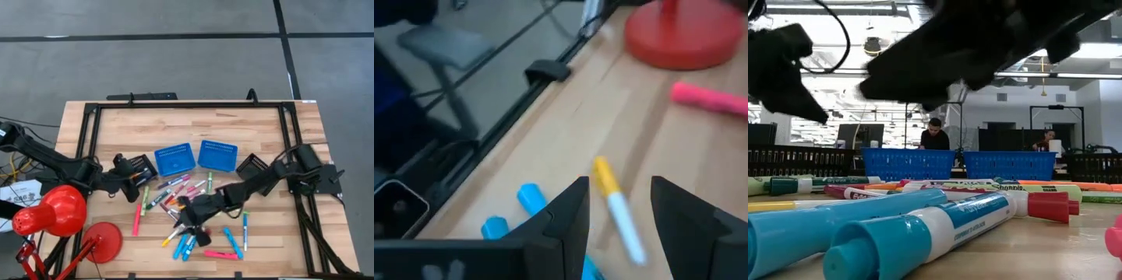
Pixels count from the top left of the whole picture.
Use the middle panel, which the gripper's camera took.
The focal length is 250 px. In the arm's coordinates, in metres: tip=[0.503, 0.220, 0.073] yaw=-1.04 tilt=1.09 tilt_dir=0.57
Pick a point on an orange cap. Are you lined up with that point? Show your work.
Orange cap: pixel (604, 175)
Where the gripper would land, going straight down: (622, 250)
Gap right in the picture ≈ -0.012 m
Gap up in the picture ≈ 0.055 m
Picture right, in the arm's axes = (cos(yaw), sin(yaw)) = (cos(-1.04), sin(-1.04)) = (0.506, -0.862)
Picture up, in the arm's axes = (-sin(yaw), cos(yaw)) = (0.862, 0.506)
Move = gap right × picture right + gap up × picture up = -0.012 × (0.506, -0.862) + 0.055 × (0.862, 0.506) = (0.041, 0.038) m
Goal = tip + move = (0.503, 0.220) + (0.041, 0.038) = (0.544, 0.258) m
Distance to move = √(0.041² + 0.038²) = 0.056 m
Lined up (within 0.02 m)? 0.056 ≥ 0.02, so no
